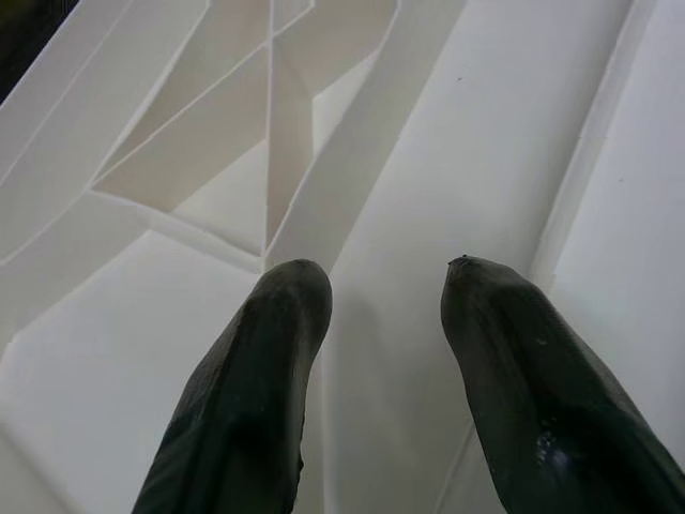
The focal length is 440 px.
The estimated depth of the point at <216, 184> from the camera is 18.9 cm.
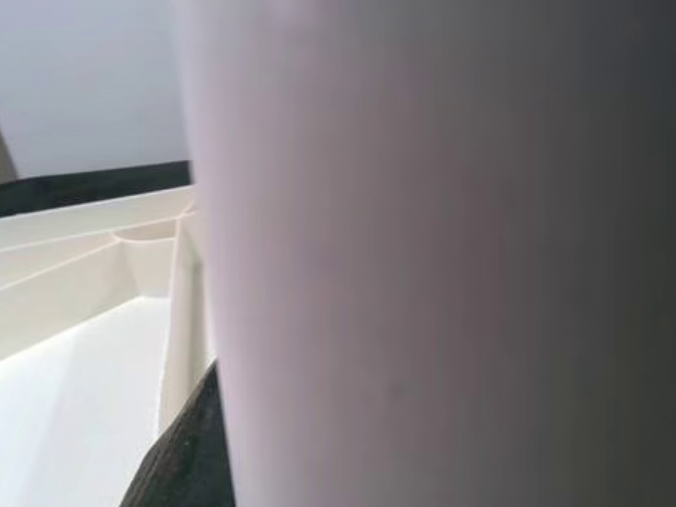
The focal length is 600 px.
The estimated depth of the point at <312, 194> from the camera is 5.8 cm.
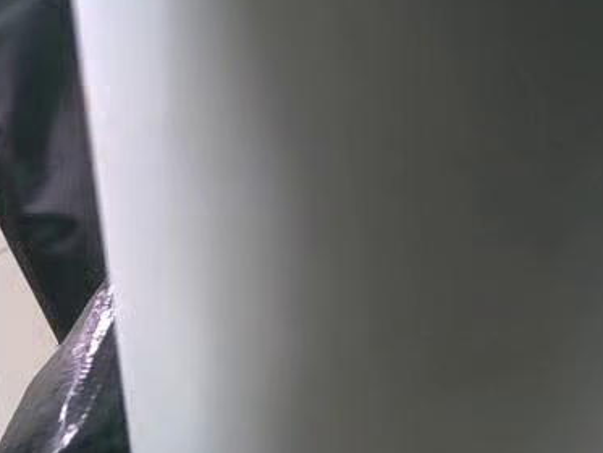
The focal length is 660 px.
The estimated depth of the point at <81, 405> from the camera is 6.5 cm.
